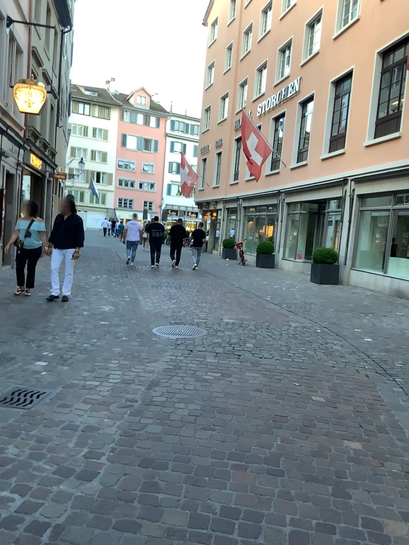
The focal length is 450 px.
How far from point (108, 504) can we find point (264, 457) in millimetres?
939

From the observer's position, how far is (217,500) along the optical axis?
2.13 meters

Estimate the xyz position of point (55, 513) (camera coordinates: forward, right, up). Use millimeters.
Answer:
(1954, -637, -1060)

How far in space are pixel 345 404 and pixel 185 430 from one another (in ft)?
4.69

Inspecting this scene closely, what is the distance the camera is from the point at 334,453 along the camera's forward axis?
2719 mm

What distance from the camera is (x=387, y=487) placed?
2400mm

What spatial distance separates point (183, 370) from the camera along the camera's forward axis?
4.09 m

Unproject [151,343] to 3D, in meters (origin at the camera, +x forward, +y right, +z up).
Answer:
(4.95, -0.57, -0.83)

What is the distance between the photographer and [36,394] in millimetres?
3266

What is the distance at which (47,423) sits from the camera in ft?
9.17

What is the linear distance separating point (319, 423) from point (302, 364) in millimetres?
1472

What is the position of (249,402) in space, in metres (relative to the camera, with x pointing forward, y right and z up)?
(3.43, 0.34, -1.03)

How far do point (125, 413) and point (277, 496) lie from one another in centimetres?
123

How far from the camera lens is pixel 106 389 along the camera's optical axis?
3.47 metres

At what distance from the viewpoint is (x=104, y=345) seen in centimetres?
471

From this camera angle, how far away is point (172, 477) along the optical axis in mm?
2297
